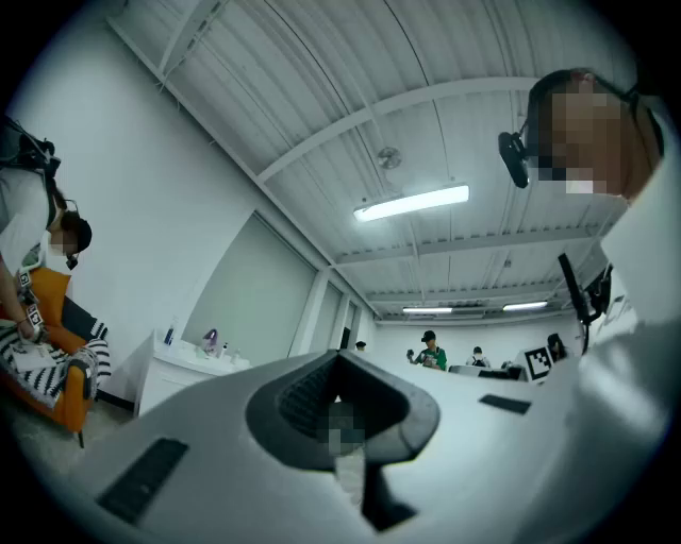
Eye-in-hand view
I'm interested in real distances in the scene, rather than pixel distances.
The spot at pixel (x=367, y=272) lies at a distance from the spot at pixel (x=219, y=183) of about 2.83 m.
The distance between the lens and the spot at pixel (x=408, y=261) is 2.66 m.
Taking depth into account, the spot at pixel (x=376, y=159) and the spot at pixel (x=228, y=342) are 2.54 m apart.
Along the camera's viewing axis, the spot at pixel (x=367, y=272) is 3.23 m out.
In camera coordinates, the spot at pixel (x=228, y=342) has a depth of 1.55 m.
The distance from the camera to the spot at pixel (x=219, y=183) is 1.42 m.
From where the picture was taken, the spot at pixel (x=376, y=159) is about 1.41 m away.
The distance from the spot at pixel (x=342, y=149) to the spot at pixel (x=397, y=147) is 0.54 m.
